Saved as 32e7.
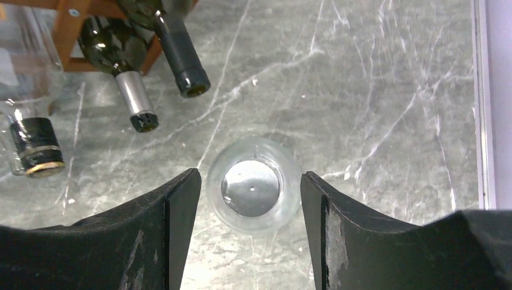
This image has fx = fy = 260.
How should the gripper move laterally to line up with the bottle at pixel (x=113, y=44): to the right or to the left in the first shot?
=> left
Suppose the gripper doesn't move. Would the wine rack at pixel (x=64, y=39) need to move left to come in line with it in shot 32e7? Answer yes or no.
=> no
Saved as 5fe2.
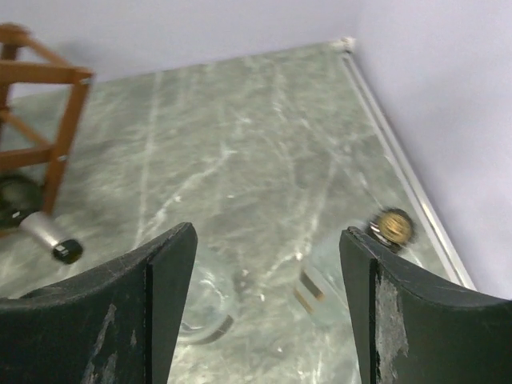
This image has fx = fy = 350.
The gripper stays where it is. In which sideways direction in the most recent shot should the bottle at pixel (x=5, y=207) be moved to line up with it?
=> right
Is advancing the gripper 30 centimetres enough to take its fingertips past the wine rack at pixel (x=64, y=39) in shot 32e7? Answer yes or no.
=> yes
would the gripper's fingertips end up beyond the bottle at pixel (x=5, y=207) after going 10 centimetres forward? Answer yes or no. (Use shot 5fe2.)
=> no
